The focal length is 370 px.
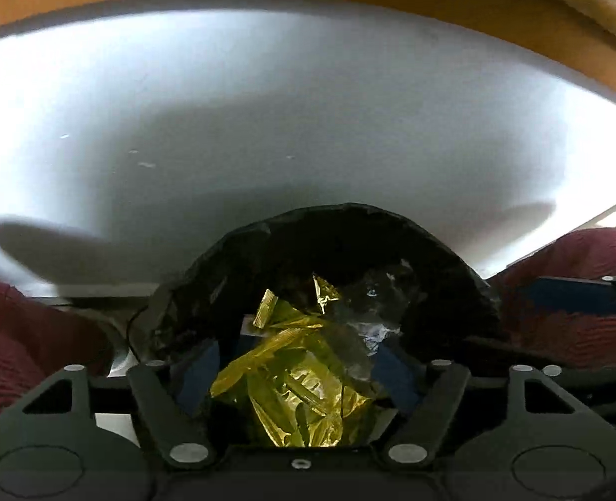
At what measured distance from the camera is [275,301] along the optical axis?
36.0cm

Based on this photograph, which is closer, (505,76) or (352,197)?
(505,76)

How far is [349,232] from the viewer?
1.091 ft

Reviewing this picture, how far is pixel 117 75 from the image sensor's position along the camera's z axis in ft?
0.604

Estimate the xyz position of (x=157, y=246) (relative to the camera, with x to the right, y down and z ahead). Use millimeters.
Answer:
(-178, -5, 418)

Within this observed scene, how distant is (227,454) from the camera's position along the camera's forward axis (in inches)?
2.34

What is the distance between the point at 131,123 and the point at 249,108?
83 millimetres

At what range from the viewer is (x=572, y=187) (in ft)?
1.230

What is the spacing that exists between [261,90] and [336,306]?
9.19 inches

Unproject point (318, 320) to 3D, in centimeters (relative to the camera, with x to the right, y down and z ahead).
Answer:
(1.0, 7.0, 37.5)

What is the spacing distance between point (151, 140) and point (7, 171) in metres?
0.144

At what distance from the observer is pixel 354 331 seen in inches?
14.74

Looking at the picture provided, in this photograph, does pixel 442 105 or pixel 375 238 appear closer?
pixel 442 105

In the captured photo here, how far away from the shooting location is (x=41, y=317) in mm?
271

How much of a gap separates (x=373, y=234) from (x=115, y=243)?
29.1 cm

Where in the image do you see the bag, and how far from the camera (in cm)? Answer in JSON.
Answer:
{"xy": [282, 250], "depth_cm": 32.7}

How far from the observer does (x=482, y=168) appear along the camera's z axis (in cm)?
32.6
